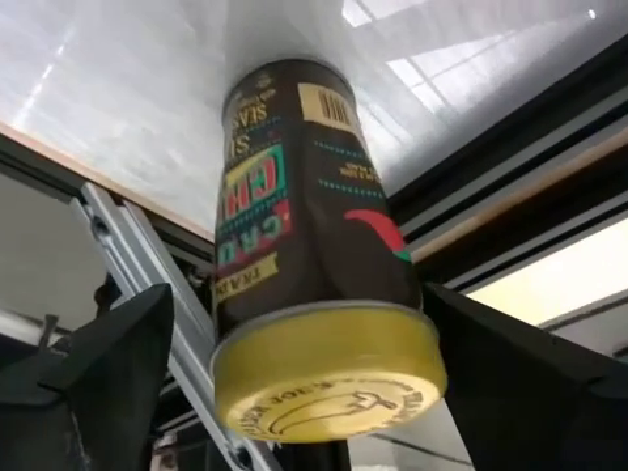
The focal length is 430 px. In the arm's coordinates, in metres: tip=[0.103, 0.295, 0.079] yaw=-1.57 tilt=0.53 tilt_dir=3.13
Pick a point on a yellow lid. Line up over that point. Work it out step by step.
Yellow lid: at (330, 360)
Where the gripper would land: (305, 307)
Error right in the picture ≈ 0.001 m
Error up in the picture ≈ 0.025 m (measured in the arm's xy plane; from this camera angle, the point appears below the landing spot)
Picture right, in the arm's axes = (cos(yaw), sin(yaw)) = (cos(-1.57), sin(-1.57)) = (0.001, -1.000)
Picture up, in the arm's axes = (-sin(yaw), cos(yaw)) = (1.000, 0.001)
Move = error right × picture right + error up × picture up = 0.001 × (0.001, -1.000) + 0.025 × (1.000, 0.001) = (0.025, -0.001) m
New position = tip + move = (0.103, 0.295) + (0.025, -0.001) = (0.128, 0.294) m
Distance to move = √(0.025² + (-0.001)²) = 0.025 m
Already lined up (within 0.02 m)? 0.025 ≥ 0.02, so no
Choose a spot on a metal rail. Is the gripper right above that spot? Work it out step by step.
Metal rail: at (130, 249)
Where the gripper would land: (305, 307)
Error right in the picture ≈ -0.071 m
Error up in the picture ≈ -0.055 m (measured in the arm's xy plane; from this camera angle, the point appears above the landing spot)
Picture right, in the arm's axes = (cos(yaw), sin(yaw)) = (cos(-1.57), sin(-1.57)) = (0.001, -1.000)
Picture up, in the arm's axes = (-sin(yaw), cos(yaw)) = (1.000, 0.001)
Move = error right × picture right + error up × picture up = -0.071 × (0.001, -1.000) + (-0.055) × (1.000, 0.001) = (-0.055, 0.071) m
New position = tip + move = (0.103, 0.295) + (-0.055, 0.071) = (0.048, 0.366) m
Distance to move = √((-0.055)² + 0.071²) = 0.090 m
Lined up (within 0.02 m)? 0.090 ≥ 0.02, so no
